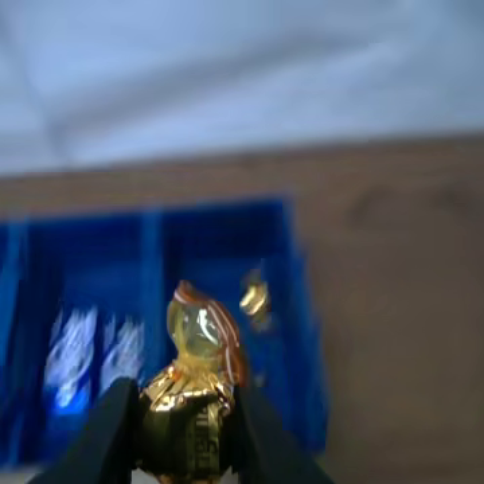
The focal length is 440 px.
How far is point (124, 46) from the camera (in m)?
0.334
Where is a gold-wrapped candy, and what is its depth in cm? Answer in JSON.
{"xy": [186, 398], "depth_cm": 8.2}
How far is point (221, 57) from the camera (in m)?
0.348
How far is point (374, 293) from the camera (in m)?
0.363
